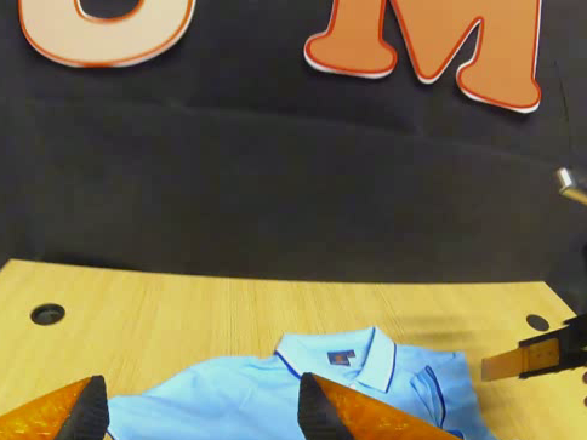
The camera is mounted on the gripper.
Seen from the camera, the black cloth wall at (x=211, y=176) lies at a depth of 0.561 m.
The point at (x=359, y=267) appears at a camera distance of 0.669 m.
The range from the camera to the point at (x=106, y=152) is 0.521 m.
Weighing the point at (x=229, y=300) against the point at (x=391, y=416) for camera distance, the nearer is the point at (x=391, y=416).
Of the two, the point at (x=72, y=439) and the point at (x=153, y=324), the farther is the point at (x=153, y=324).
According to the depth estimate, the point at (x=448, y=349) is 0.533 m from the camera.
